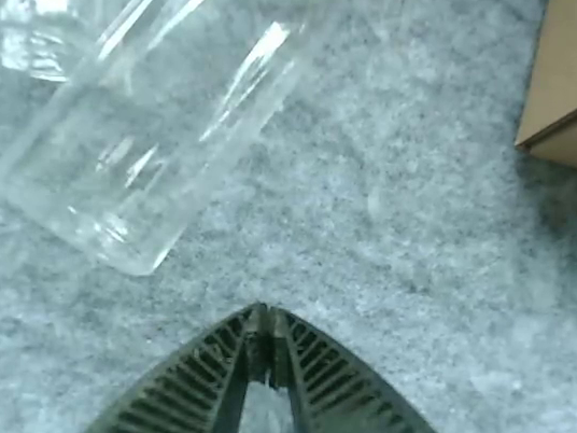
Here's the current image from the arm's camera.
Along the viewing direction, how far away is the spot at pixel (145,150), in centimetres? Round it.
It's 14 centimetres away.
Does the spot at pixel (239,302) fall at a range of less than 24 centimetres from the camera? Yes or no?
yes
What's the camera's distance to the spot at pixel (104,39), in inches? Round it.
6 inches.
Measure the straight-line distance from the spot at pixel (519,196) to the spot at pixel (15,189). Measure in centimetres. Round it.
I get 14 centimetres.
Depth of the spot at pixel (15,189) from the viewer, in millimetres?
It's about 137 millimetres away.
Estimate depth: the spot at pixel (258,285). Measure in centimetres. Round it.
The depth is 14 centimetres.
